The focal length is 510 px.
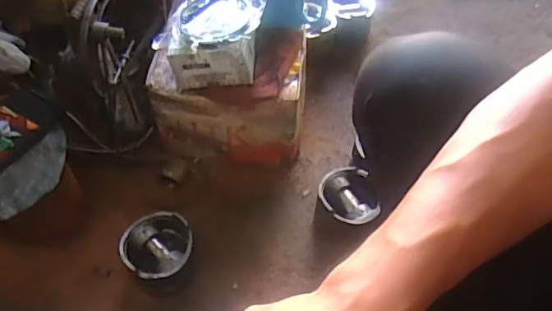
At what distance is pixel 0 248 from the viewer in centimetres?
75.8

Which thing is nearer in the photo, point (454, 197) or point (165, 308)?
point (454, 197)

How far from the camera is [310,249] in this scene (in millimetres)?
776

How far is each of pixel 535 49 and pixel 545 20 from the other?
90 millimetres

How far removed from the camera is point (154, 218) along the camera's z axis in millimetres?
714

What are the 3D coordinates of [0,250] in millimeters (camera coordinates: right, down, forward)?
(-405, 140, 757)

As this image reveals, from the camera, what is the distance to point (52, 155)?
24.59 inches

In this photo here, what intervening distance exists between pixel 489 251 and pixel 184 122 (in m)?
0.537

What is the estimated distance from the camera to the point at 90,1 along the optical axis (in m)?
0.613

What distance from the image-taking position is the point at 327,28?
3.064 feet

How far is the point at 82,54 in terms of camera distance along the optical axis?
62.5 cm

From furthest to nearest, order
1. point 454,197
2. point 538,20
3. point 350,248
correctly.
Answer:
point 538,20, point 350,248, point 454,197

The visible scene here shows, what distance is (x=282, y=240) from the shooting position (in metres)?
0.780

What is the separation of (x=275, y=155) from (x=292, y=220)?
10.9 centimetres

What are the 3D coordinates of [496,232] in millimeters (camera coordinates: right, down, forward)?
(138, 48, 323)

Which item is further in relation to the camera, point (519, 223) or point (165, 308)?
point (165, 308)

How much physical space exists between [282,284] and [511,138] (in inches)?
19.68

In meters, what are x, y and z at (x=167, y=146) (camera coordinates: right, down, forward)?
(-0.174, -0.015, 0.831)

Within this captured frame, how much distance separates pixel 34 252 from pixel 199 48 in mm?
392

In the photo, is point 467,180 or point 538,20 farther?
point 538,20

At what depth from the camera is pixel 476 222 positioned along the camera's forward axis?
0.316m

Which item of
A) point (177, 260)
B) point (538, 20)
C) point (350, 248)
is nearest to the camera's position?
point (177, 260)

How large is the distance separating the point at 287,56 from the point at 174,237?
31.3 cm
